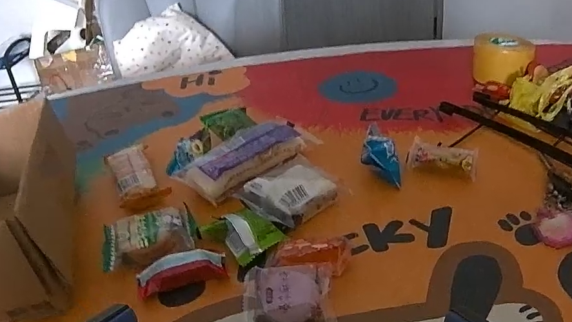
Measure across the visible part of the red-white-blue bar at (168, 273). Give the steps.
True span ≈ 7.0 cm
Endpoints: (136, 282), (224, 259)
Span in pixels = √((224 − 136)² + (282 − 259)²) = 91 px
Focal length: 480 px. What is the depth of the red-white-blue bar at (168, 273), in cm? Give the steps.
Depth = focal length × true span / span in pixels = 480 × 7.0 / 91 = 36.9 cm
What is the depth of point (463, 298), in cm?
31.5
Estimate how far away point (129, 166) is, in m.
0.45
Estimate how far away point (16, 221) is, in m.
0.28
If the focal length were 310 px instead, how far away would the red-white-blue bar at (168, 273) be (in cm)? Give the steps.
Depth = focal length × true span / span in pixels = 310 × 7.0 / 91 = 23.8 cm
